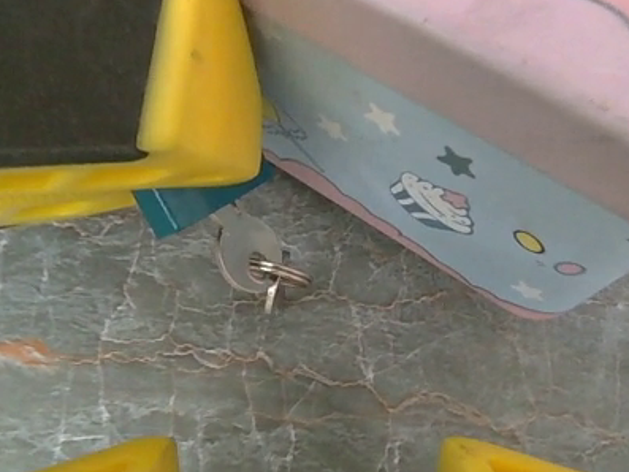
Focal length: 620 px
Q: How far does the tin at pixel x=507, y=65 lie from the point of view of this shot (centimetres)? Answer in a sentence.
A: The z-distance from the camera to the tin at pixel x=507, y=65 is 7.0cm.
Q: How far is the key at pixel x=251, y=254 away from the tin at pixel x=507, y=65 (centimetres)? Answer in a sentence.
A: A string stretched from the key at pixel x=251, y=254 to the tin at pixel x=507, y=65 would measure 9.5cm.
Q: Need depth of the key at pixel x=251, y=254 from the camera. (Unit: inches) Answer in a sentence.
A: The estimated depth of the key at pixel x=251, y=254 from the camera is 6.1in.
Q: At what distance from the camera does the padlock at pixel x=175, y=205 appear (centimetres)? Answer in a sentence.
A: From the viewpoint of this photo, the padlock at pixel x=175, y=205 is 9.4cm away.
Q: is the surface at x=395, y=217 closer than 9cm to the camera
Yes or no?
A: No.
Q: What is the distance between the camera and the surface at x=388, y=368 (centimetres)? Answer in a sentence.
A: The surface at x=388, y=368 appears at a camera distance of 14.8cm.
